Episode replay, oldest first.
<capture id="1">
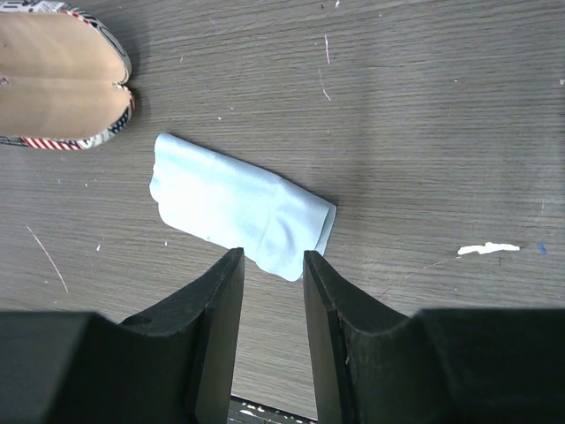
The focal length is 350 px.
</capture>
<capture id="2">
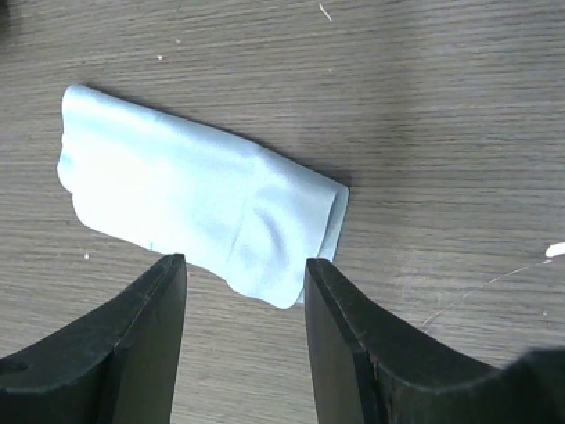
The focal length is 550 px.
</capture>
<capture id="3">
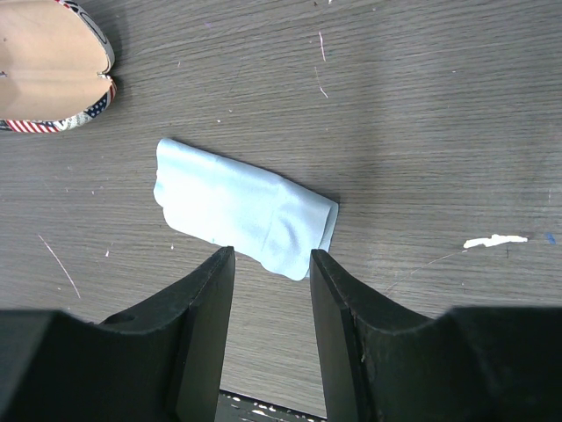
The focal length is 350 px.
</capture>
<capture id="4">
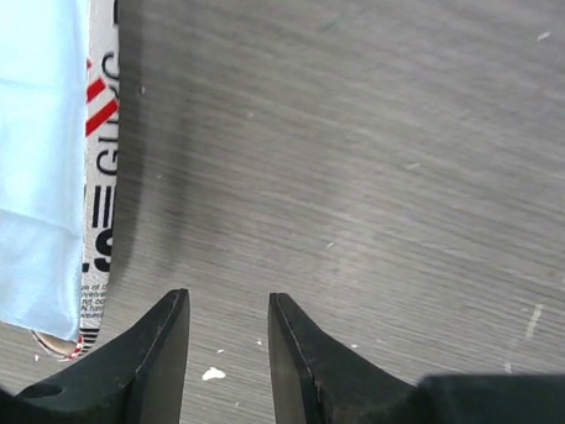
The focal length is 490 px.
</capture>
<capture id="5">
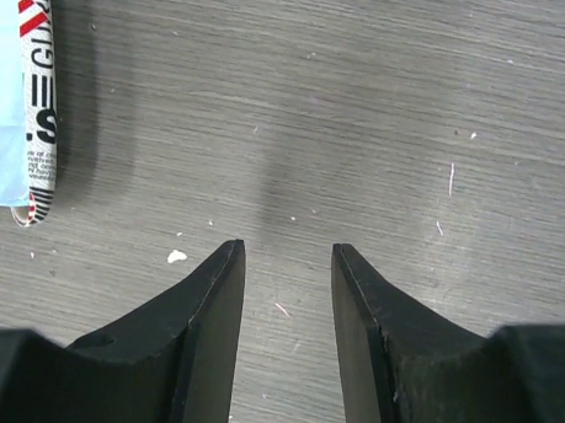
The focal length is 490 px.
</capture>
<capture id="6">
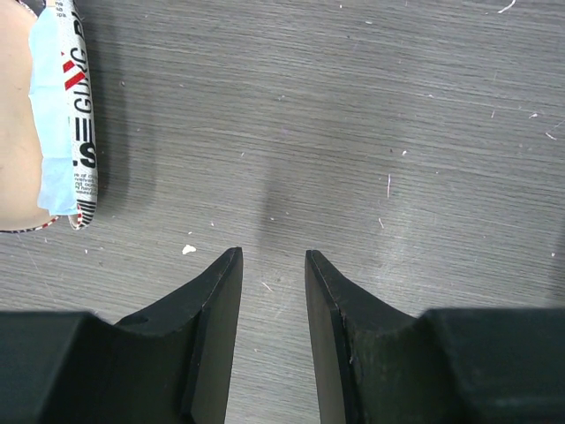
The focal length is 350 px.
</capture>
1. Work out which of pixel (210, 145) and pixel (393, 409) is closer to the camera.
pixel (393, 409)
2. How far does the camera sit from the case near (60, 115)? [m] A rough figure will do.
0.24 meters
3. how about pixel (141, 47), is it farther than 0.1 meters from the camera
yep
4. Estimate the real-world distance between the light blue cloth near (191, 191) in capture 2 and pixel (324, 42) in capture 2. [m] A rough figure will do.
0.09 meters
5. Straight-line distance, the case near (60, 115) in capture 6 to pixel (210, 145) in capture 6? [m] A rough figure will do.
0.11 meters
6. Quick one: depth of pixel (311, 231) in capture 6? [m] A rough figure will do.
0.25 meters
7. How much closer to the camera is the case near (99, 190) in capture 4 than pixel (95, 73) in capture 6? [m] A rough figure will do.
0.10 meters
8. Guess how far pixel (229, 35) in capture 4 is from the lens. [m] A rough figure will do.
0.20 meters
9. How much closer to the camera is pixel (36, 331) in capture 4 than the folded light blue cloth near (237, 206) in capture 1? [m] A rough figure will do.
0.08 meters
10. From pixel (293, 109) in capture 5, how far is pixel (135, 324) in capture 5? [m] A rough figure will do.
0.19 meters
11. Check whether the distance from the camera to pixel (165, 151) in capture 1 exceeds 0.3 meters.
nope
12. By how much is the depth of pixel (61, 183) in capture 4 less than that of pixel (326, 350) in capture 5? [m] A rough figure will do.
0.10 meters
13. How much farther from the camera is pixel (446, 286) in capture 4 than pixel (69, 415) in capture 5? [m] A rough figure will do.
0.19 meters
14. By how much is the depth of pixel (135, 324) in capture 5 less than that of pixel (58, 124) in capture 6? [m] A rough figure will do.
0.16 meters
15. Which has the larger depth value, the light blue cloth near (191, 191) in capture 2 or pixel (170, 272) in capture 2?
the light blue cloth near (191, 191) in capture 2
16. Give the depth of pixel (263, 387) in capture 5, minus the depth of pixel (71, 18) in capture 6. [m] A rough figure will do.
0.07 meters
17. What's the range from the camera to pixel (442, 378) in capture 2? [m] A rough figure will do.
0.07 meters
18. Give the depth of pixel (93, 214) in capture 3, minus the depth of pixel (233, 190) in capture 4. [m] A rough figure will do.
0.11 meters
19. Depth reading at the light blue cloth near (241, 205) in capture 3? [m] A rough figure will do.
0.25 meters
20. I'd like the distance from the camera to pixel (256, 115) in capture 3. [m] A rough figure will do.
0.23 meters
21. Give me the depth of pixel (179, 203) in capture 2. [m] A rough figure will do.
0.25 meters
